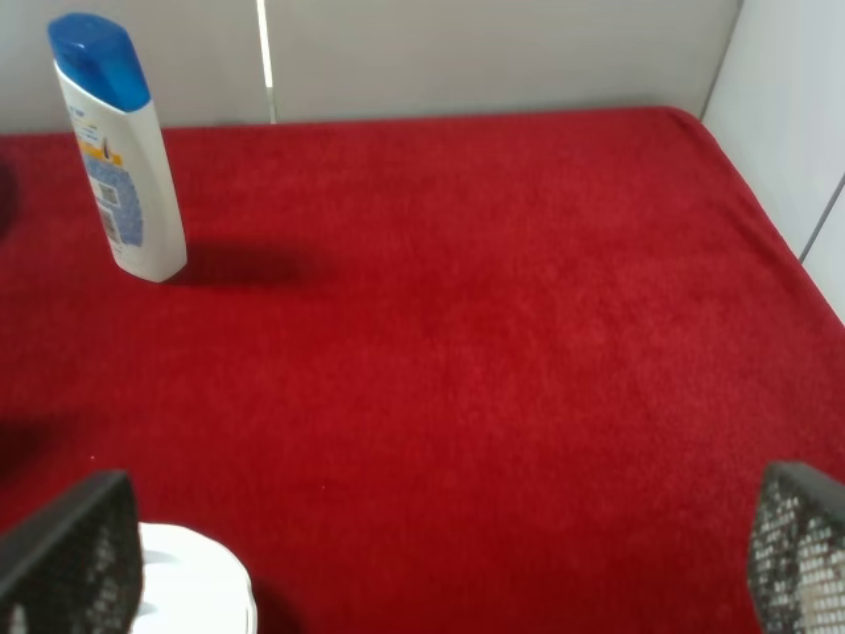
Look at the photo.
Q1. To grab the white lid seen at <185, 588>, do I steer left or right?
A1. left

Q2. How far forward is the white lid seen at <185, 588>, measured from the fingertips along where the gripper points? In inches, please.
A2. 7.3

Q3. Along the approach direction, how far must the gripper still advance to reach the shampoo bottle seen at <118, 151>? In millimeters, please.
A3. 351

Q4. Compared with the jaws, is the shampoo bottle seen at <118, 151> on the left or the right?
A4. left

